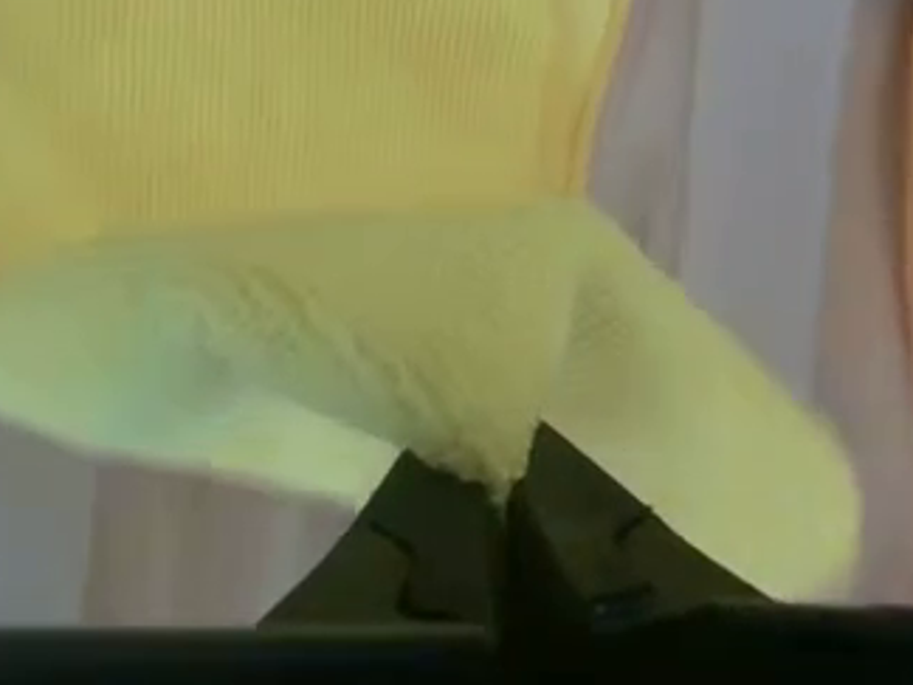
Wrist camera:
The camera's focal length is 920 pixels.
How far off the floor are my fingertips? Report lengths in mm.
92 millimetres

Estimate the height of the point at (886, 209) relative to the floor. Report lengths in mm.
0 millimetres

